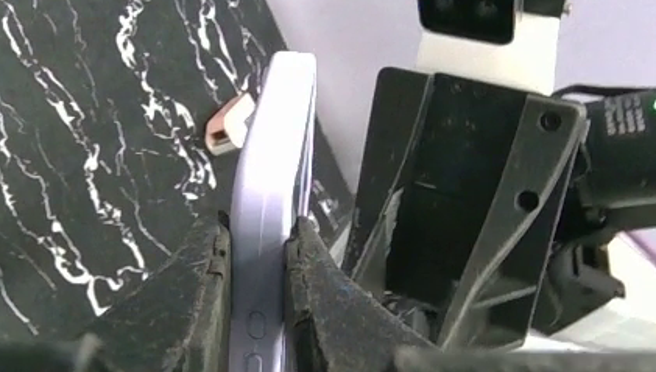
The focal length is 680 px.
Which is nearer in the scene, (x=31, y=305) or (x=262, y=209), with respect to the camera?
(x=262, y=209)

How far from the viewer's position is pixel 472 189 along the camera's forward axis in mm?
276

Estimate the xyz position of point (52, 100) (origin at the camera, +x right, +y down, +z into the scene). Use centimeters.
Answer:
(-18.5, -5.7, 43.4)

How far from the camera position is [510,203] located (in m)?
0.258

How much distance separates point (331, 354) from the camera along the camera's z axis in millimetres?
76

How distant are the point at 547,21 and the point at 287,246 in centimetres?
20.3

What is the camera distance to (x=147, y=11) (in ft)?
1.773

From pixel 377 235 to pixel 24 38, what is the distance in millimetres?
296

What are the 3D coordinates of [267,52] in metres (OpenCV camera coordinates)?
(-0.064, -0.140, 0.693)

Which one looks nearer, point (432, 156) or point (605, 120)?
point (432, 156)

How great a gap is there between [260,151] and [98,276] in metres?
0.341

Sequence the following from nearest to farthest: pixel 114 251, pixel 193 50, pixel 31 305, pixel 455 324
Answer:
pixel 455 324 < pixel 31 305 < pixel 114 251 < pixel 193 50

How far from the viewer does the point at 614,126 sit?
33.9 centimetres

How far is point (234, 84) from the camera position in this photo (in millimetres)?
629

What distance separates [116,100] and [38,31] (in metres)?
0.076

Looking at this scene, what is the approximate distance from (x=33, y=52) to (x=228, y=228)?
14.18 inches

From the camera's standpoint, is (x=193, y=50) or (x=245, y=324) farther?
(x=193, y=50)

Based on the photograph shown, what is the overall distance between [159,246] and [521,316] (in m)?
0.292

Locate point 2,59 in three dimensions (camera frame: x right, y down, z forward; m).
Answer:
(-0.206, -0.080, 0.406)

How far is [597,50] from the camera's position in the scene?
0.662 m

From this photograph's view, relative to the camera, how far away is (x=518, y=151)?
264 millimetres

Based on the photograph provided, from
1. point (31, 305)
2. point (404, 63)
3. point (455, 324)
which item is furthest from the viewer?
point (404, 63)

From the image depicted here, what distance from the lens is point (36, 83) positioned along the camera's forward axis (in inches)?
16.73
